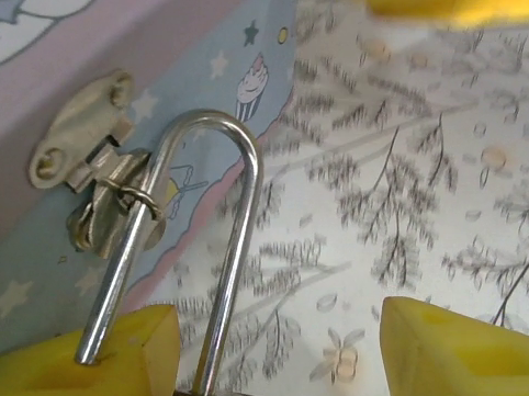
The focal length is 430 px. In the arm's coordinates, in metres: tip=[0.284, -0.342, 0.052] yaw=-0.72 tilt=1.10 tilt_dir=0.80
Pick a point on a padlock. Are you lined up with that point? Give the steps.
Padlock: pixel (234, 263)
Spot straight below the gripper: (270, 354)
Error right in the image: about -0.011 m
Error up in the image: about 0.012 m
Image right, in the arm's axes = (cos(yaw), sin(yaw)) = (cos(-0.72), sin(-0.72)) = (0.752, -0.659)
Image up, in the arm's axes = (-sin(yaw), cos(yaw)) = (0.659, 0.752)
Move = error right * image right + error up * image up = -0.011 * (0.752, -0.659) + 0.012 * (0.659, 0.752) = (0.000, 0.016) m
Target = tip + move = (0.284, -0.342) + (0.000, 0.016) = (0.284, -0.326) m
Distance to move = sqrt(0.000^2 + 0.016^2) = 0.016 m
Lined up (within 0.02 m)? 0.016 < 0.02, so yes
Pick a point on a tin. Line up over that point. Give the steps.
Tin: pixel (136, 44)
Spot straight below the gripper: (270, 354)
Error right in the image: about -0.027 m
Error up in the image: about 0.029 m
Image right, in the arm's axes = (cos(yaw), sin(yaw)) = (cos(-0.72), sin(-0.72)) = (0.752, -0.659)
Image up, in the arm's axes = (-sin(yaw), cos(yaw)) = (0.659, 0.752)
Move = error right * image right + error up * image up = -0.027 * (0.752, -0.659) + 0.029 * (0.659, 0.752) = (-0.001, 0.040) m
Target = tip + move = (0.284, -0.342) + (-0.001, 0.040) = (0.283, -0.302) m
Distance to move = sqrt((-0.001)^2 + 0.040^2) = 0.040 m
Lined up before moving (within 0.02 m)? 0.040 >= 0.02, so no
